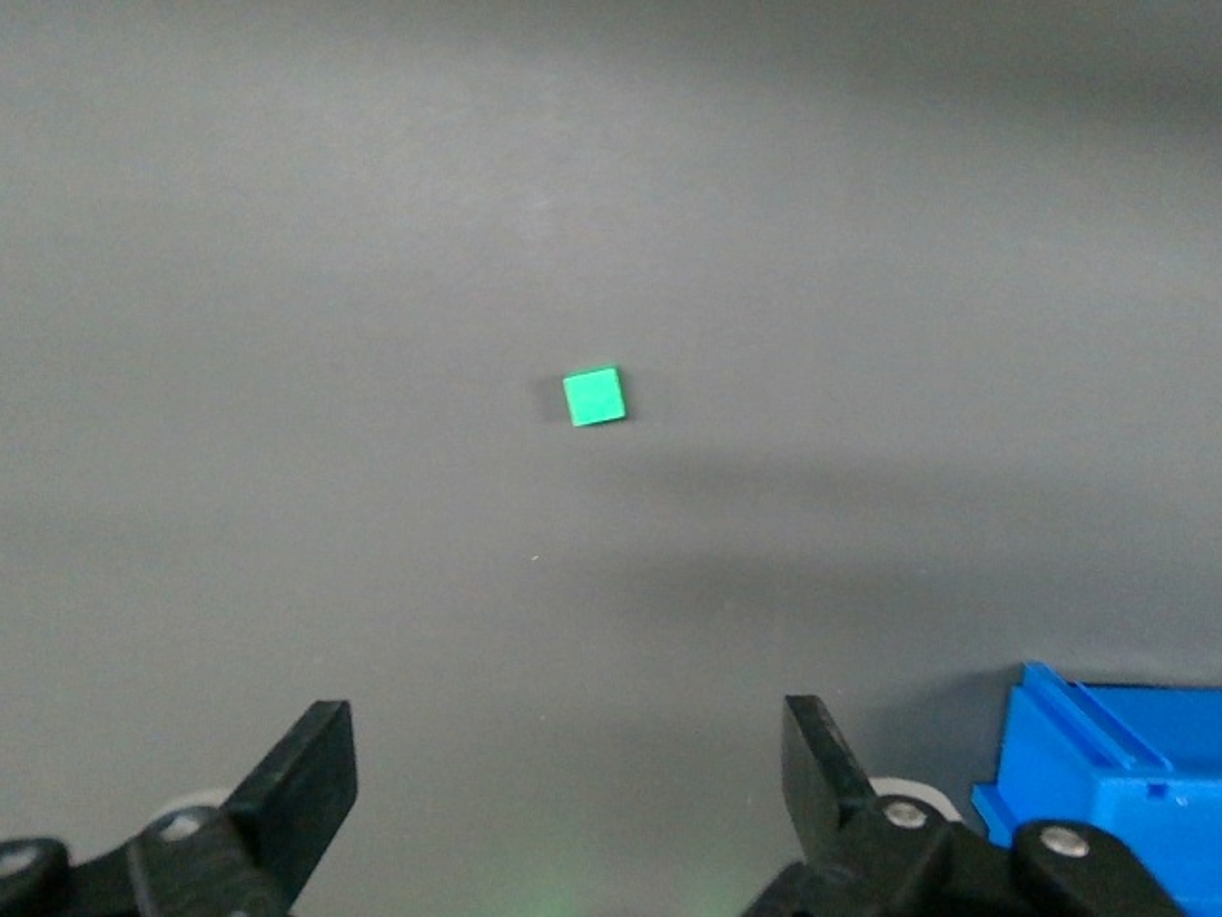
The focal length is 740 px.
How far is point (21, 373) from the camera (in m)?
0.565
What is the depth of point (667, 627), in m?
0.598
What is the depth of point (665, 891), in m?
0.658
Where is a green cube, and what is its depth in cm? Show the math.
Pixel: (592, 390)
Opposite edges: (589, 369), (600, 423)
Size in pixels = √((600 - 589)² + (423 - 369)²) = 55 px
Actual size ≈ 4.0 cm
Distance from the camera = focal length · actual size / size in pixels = 740 · 4.0 / 55 = 53.8 cm
